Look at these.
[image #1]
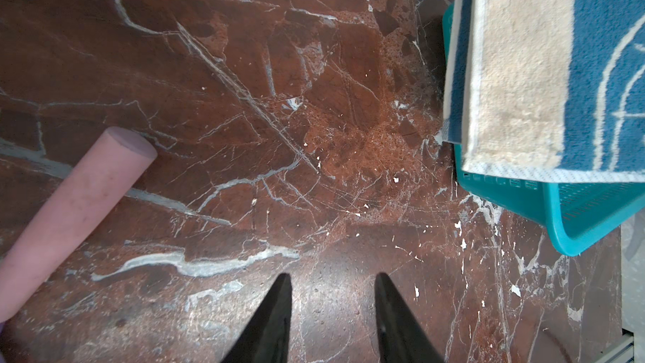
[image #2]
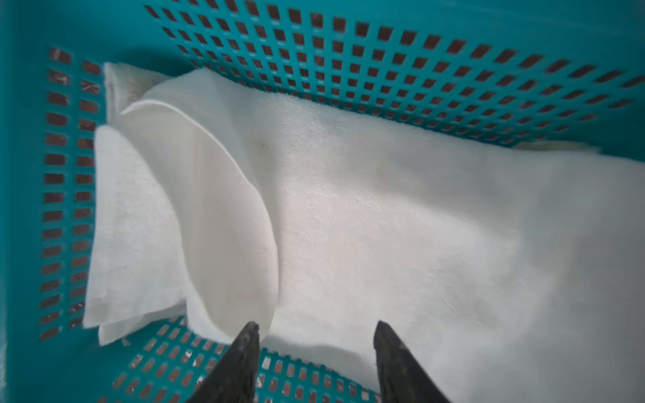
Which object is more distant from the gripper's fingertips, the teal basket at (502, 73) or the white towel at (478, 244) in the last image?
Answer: teal basket
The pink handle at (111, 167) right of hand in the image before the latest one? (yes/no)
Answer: no
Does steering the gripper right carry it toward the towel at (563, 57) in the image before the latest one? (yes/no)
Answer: yes
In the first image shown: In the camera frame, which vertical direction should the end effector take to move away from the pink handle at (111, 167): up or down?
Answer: down
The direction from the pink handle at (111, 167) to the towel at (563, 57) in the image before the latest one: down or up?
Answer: up
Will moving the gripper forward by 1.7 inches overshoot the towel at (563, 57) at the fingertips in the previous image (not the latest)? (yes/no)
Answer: no
